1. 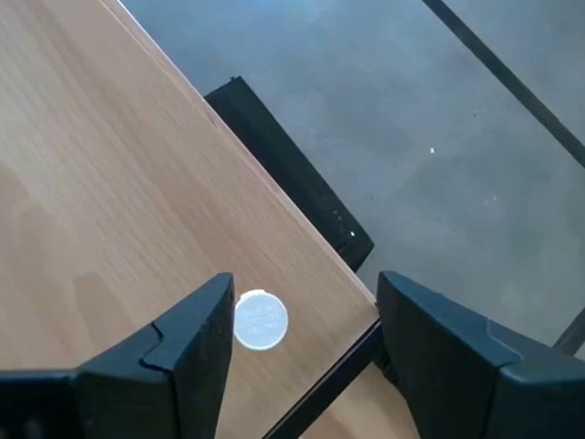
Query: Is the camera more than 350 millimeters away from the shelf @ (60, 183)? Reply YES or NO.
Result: NO.
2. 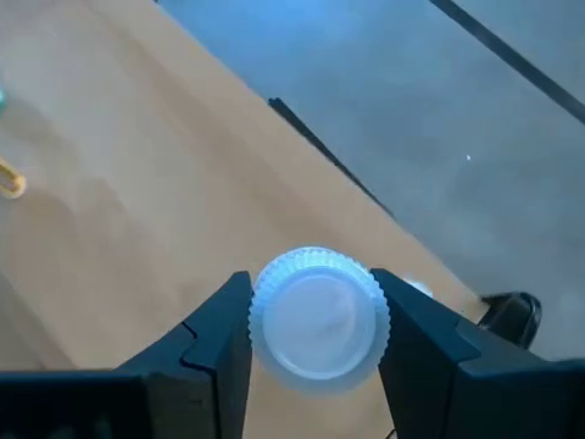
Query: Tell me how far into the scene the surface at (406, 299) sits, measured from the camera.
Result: 87 millimeters.
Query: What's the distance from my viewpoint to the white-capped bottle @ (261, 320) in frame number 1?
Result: 185 millimeters.
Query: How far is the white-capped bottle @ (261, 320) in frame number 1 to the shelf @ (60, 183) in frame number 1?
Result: 159 millimeters.
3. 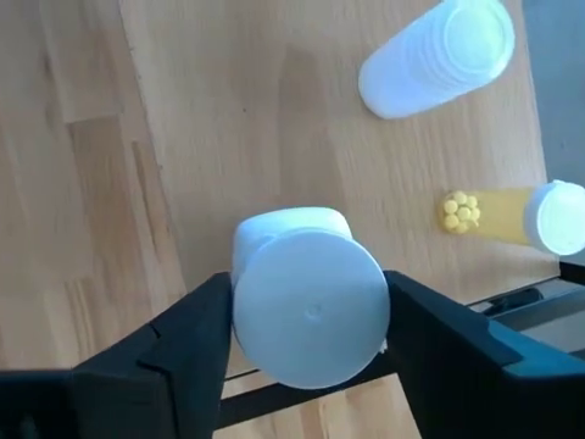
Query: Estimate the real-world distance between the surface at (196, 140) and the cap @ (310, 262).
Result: 102 millimeters.
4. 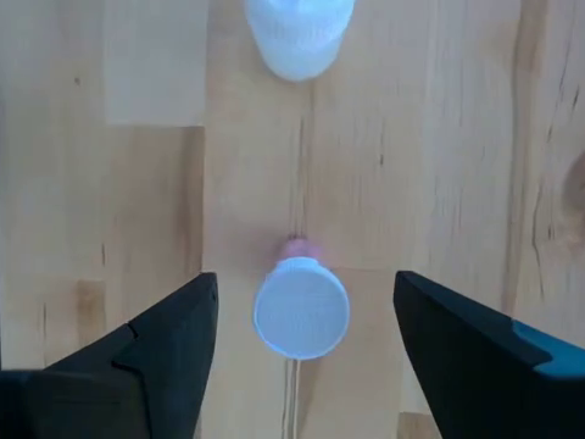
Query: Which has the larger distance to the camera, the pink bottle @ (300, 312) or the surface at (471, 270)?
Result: The surface at (471, 270).
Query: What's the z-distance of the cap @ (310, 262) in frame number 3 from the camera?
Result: 95 millimeters.
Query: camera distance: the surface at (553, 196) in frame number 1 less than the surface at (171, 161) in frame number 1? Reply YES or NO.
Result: NO.
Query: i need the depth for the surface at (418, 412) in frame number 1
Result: 85 millimeters.
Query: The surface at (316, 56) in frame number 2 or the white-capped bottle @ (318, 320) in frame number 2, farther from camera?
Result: The surface at (316, 56) in frame number 2.
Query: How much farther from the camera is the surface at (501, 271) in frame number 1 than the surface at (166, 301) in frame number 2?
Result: 1156 millimeters.
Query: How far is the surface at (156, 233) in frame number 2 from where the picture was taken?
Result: 244 millimeters.
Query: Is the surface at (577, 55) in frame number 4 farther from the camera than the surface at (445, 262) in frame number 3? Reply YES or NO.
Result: NO.
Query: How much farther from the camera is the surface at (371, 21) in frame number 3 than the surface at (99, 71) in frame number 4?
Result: 36 millimeters.
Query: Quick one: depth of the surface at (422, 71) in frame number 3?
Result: 146 millimeters.
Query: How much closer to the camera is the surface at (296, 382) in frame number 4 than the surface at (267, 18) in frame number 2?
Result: 1294 millimeters.
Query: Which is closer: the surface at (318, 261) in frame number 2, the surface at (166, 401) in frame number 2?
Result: The surface at (166, 401) in frame number 2.
